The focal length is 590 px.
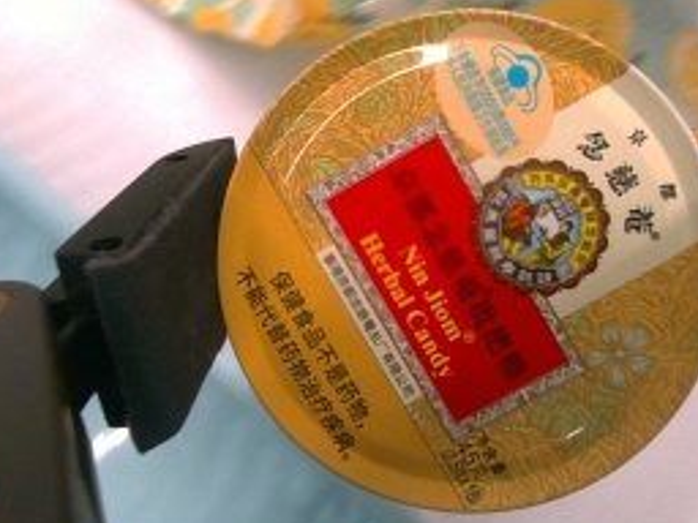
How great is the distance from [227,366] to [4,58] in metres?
0.159

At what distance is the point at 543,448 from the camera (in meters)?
0.074

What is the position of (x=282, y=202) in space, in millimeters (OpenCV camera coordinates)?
(-8, -7, 75)

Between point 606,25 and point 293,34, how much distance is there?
0.145 metres

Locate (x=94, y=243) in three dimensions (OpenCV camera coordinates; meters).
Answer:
(-0.029, -0.002, 0.072)

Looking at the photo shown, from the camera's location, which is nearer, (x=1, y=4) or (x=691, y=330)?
(x=691, y=330)

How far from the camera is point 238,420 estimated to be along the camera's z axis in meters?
0.219

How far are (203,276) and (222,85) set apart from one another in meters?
0.189

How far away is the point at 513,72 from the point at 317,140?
0.025 m

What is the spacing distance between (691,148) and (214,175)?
0.065 metres

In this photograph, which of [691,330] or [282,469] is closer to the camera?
[691,330]

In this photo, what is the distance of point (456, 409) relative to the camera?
7.5 centimetres

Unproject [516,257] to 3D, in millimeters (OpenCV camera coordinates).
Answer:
(21, -1, 71)

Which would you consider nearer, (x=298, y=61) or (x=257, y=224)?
(x=257, y=224)

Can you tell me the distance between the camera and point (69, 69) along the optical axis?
0.837 ft

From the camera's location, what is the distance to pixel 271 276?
3.00 inches

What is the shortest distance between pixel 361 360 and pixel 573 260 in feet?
0.096

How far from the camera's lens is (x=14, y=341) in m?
0.065

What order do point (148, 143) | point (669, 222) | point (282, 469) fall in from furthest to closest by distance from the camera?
point (148, 143)
point (282, 469)
point (669, 222)

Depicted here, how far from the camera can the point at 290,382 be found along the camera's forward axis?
0.078m

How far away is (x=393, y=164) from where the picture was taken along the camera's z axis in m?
0.072

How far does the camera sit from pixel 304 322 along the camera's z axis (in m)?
0.076

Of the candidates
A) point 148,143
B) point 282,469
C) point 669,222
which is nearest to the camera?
point 669,222
